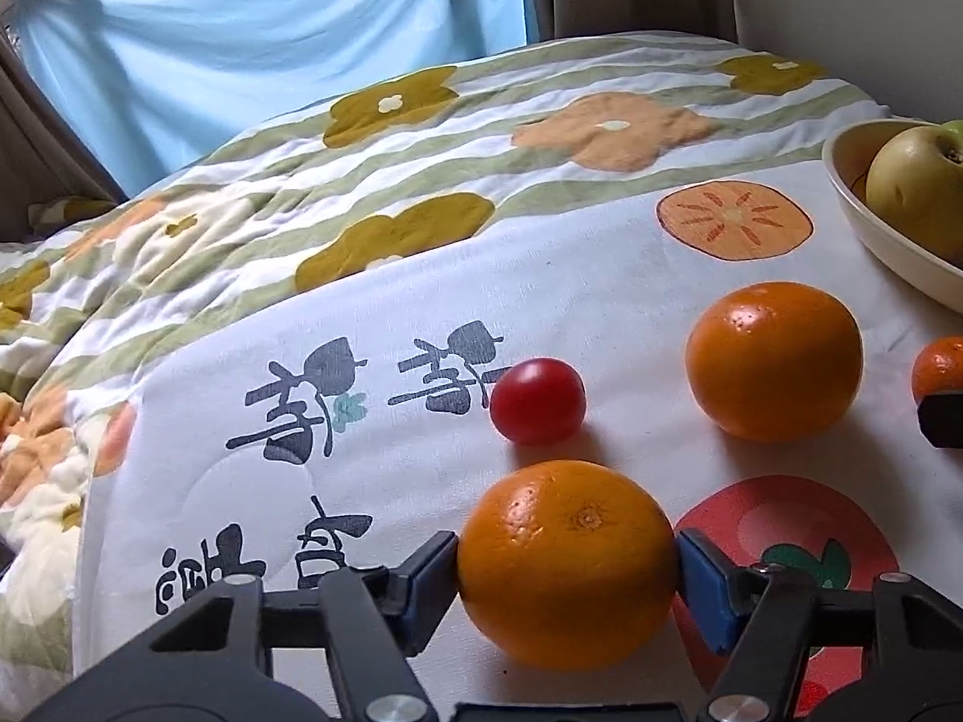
How much is the width of the large orange at pixel (x=567, y=555)? Report lengths in millimetres. Answer: ~51 mm
How wide should I open the fingers to get around the red cherry tomato at pixel (x=537, y=397)? Report lengths in millimetres. Answer: ~33 mm
Could you tell me how far apart the flowered quilt at pixel (x=407, y=165) and the red cherry tomato at pixel (x=537, y=397) really are? Report lengths in millimetres. Answer: ~711 mm
